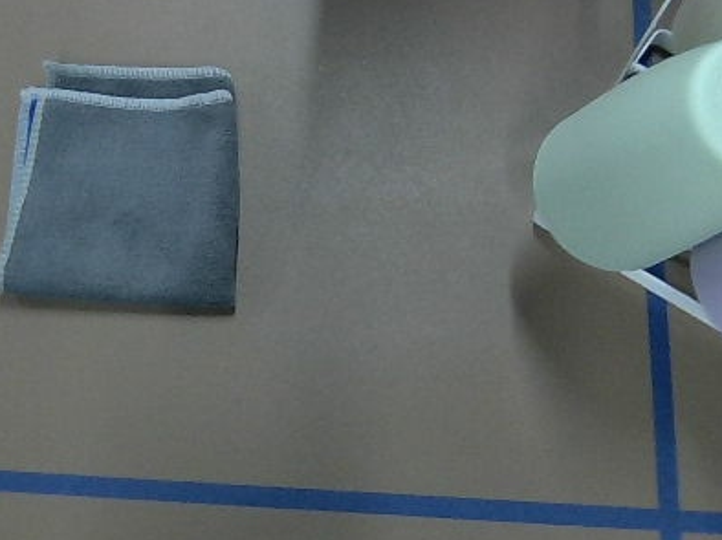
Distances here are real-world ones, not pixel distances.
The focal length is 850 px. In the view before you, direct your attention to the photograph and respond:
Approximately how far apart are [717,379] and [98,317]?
0.32 metres

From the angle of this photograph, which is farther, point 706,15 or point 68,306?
point 68,306

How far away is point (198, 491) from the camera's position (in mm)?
411

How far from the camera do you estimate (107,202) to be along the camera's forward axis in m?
0.44

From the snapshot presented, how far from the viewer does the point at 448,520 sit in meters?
0.41

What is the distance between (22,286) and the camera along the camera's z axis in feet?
1.40

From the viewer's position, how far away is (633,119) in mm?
316

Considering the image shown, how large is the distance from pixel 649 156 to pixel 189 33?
283 mm

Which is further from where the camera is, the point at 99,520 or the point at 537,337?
the point at 537,337

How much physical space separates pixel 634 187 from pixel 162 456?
0.832ft

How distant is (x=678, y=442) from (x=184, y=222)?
27.1cm

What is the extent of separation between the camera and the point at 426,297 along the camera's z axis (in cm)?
44.0

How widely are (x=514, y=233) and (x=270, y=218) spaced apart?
129 millimetres

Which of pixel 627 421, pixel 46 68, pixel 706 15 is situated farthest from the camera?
pixel 46 68

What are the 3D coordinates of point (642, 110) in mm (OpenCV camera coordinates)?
(102, -58, 313)

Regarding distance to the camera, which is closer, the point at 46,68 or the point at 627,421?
the point at 627,421

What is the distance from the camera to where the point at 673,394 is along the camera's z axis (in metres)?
0.43

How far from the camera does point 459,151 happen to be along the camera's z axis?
463 millimetres

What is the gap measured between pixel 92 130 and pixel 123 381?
0.14 m

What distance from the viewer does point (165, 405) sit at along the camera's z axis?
0.42m

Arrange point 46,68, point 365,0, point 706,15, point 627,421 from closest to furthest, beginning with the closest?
1. point 706,15
2. point 627,421
3. point 46,68
4. point 365,0

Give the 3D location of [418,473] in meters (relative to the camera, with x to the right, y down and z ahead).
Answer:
(0.028, 0.099, 0.415)

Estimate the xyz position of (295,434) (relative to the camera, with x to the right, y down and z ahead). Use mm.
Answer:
(-32, 82, 419)
